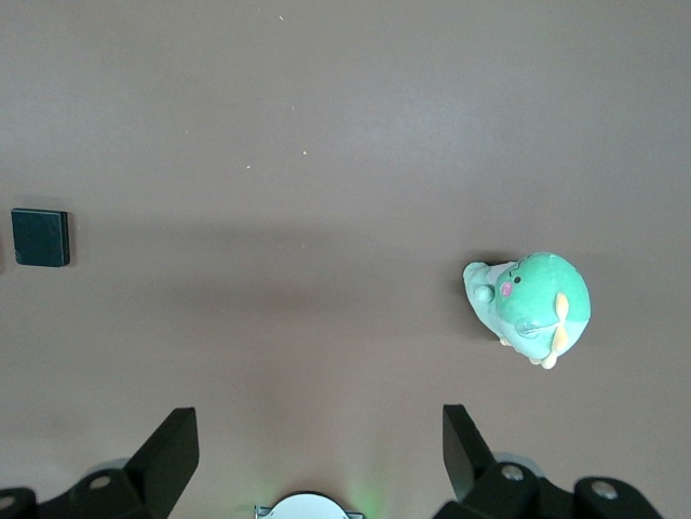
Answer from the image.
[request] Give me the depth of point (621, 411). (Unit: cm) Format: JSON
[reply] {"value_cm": 66}
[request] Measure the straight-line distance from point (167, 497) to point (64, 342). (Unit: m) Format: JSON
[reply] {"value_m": 0.67}
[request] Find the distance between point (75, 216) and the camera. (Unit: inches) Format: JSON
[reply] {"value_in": 24}
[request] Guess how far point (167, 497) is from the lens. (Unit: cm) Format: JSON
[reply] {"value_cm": 13}
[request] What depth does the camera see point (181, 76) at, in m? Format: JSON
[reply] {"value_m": 0.57}
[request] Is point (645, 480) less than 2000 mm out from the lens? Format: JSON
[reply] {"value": true}
